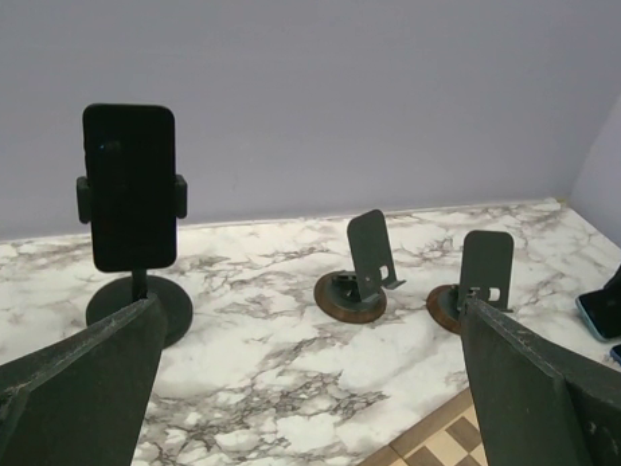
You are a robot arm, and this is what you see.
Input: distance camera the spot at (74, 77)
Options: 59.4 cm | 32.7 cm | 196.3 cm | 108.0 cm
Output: 59.4 cm
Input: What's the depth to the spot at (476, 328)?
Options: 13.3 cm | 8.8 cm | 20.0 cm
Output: 13.3 cm
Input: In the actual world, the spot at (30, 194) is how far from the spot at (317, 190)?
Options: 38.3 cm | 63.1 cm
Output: 38.3 cm
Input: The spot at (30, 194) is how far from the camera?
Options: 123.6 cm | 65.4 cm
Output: 65.4 cm
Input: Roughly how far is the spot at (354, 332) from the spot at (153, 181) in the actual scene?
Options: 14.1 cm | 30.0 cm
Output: 30.0 cm
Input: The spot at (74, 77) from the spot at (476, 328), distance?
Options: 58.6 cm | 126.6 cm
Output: 58.6 cm
